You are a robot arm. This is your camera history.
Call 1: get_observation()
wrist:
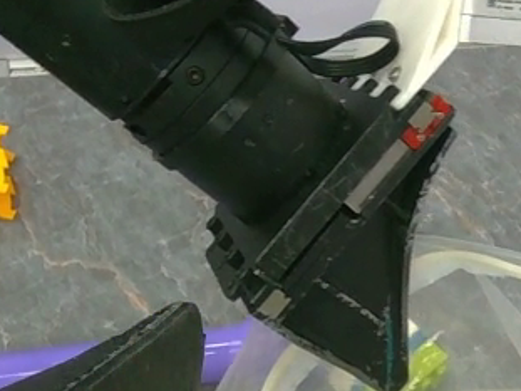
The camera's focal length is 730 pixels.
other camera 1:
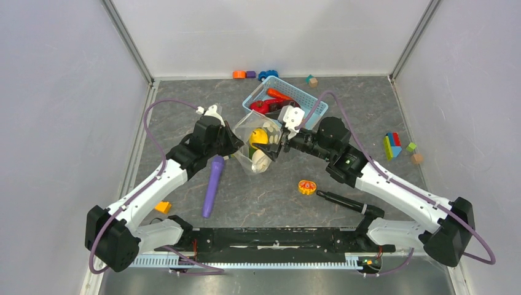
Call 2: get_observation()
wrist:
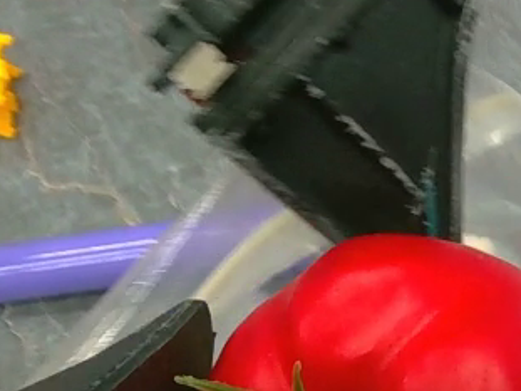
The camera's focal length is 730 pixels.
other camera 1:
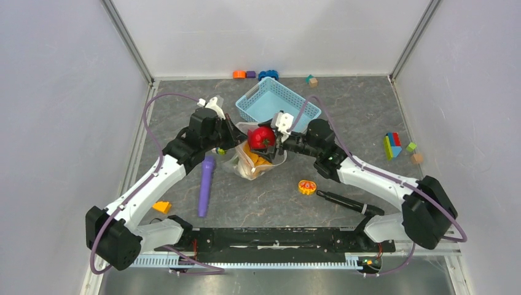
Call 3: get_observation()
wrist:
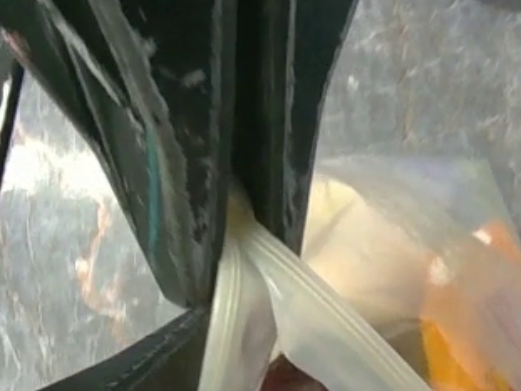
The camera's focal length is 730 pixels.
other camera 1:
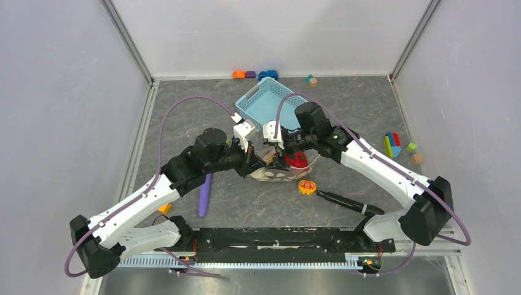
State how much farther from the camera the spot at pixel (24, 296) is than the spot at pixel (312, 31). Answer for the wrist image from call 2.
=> 26.6 centimetres
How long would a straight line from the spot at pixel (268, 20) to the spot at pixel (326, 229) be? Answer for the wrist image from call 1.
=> 7.1 centimetres
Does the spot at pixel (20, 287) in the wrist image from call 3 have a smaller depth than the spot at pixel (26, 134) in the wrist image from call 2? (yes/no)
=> Yes
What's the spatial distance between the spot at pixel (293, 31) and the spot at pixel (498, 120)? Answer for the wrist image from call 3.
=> 31.2 centimetres
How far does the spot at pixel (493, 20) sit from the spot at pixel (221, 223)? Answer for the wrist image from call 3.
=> 32.5 centimetres
